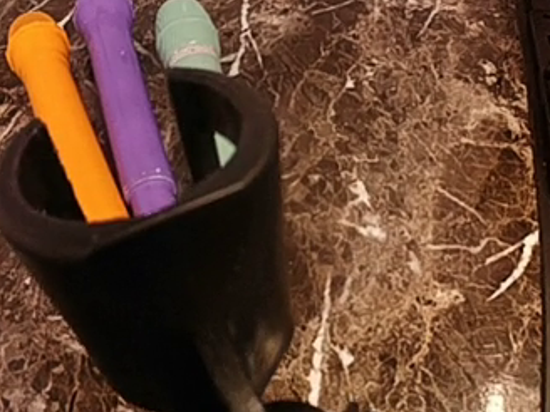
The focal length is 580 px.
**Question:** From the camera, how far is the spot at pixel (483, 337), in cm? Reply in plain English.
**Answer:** The estimated depth of the spot at pixel (483, 337) from the camera is 28.0 cm.

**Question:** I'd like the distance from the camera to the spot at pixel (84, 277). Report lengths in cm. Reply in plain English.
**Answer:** The camera is separated from the spot at pixel (84, 277) by 6.8 cm.

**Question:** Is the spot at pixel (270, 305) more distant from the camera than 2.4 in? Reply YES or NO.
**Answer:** YES

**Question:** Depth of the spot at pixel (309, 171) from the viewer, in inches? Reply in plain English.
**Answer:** The spot at pixel (309, 171) has a depth from the camera of 13.8 in.

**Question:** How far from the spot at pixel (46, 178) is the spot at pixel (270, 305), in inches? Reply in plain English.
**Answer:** The real-world distance between the spot at pixel (270, 305) and the spot at pixel (46, 178) is approximately 1.6 in.

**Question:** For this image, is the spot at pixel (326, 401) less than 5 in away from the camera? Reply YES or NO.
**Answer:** NO

